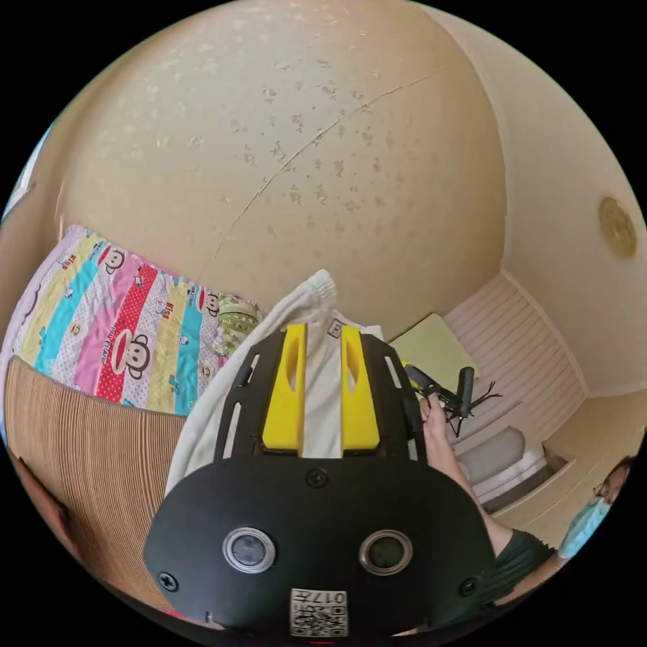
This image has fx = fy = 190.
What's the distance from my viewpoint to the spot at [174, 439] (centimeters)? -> I'd say 51.2 cm.
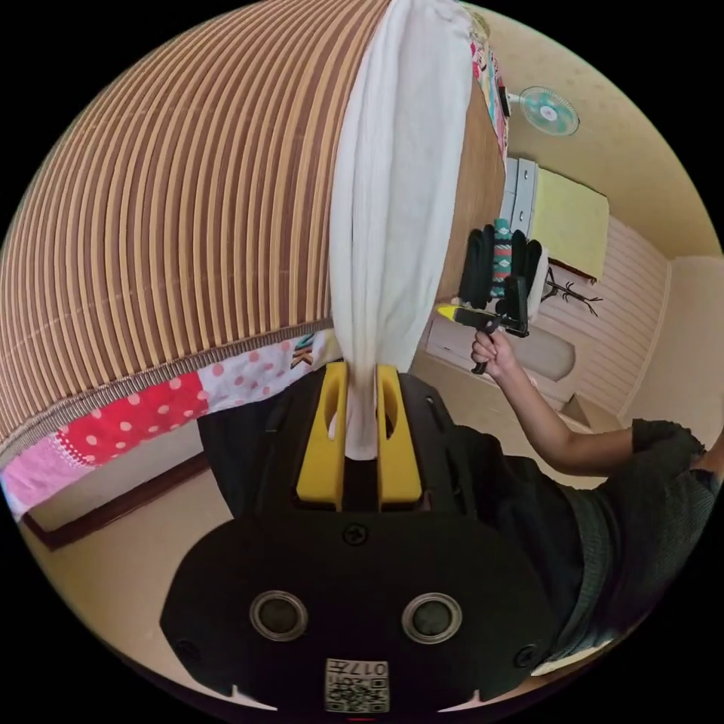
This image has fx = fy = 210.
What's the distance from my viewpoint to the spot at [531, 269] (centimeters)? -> I'd say 71.2 cm.
